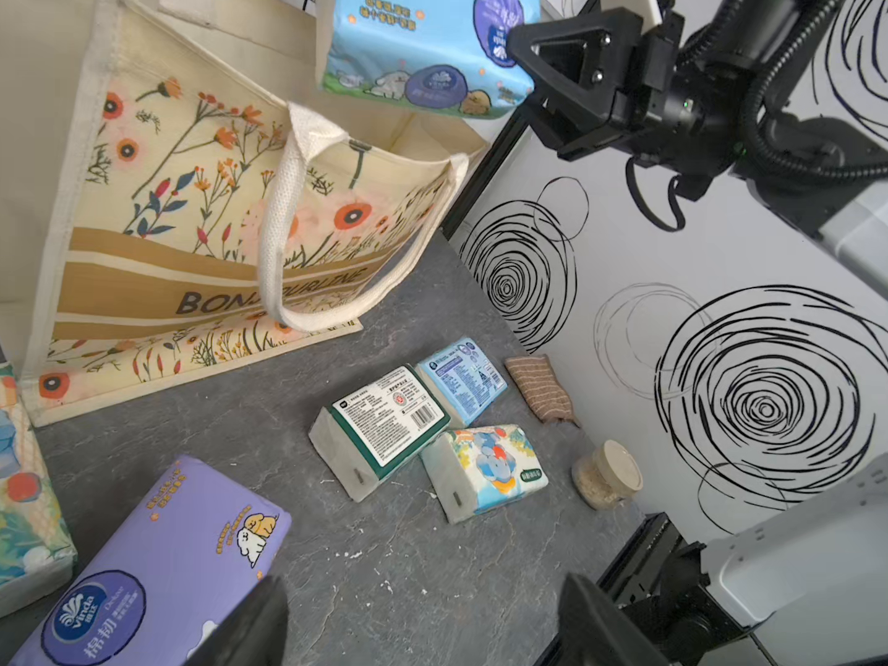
Q1. Suppose the handle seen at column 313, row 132 were carried across to the other side of the gripper. Would the gripper then be to the right of it, as the camera sees it?
A1. no

Q2. In standard image coordinates, is the x value of the canvas bag seen at column 222, row 222 less than half the image width?
A2. yes

